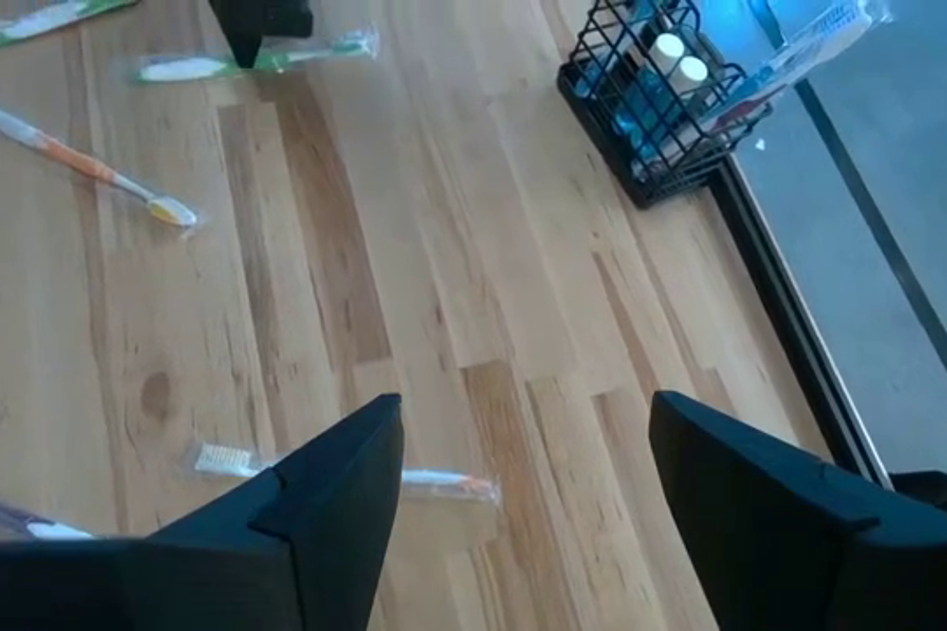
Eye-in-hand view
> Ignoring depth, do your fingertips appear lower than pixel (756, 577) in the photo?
no
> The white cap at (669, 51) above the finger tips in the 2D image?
yes
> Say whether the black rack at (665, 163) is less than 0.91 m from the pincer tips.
yes
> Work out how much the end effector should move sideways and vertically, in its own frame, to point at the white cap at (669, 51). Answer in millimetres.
132 mm to the right / 93 mm up
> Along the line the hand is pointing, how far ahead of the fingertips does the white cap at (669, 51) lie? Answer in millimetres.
381 mm
